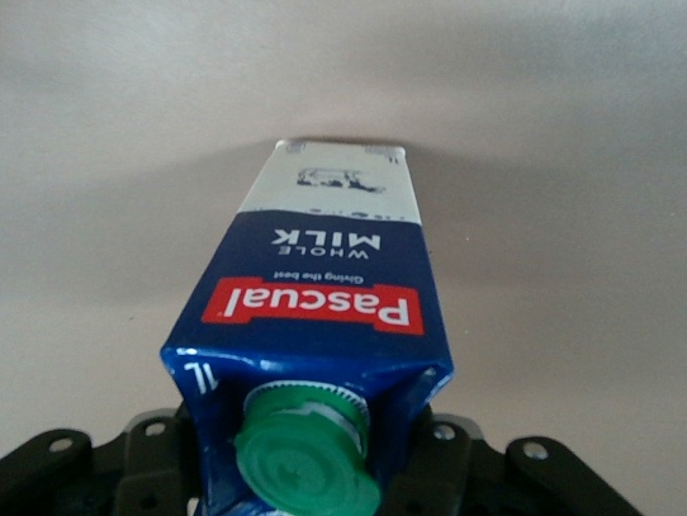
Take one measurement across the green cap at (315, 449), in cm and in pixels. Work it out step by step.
Actual span ≈ 2.9 cm
Opposite edges: (237, 449), (365, 449)
Span in the image = 365 - 237 = 128 px
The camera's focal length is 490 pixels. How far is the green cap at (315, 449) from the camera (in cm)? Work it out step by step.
Depth = focal length × actual span / span in the image = 490 × 2.9 / 128 = 11.1 cm
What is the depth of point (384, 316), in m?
0.123
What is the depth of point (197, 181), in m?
0.314
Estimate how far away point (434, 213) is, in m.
0.321
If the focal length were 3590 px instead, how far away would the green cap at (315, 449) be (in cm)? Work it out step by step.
Depth = focal length × actual span / span in the image = 3590 × 2.9 / 128 = 81.3 cm
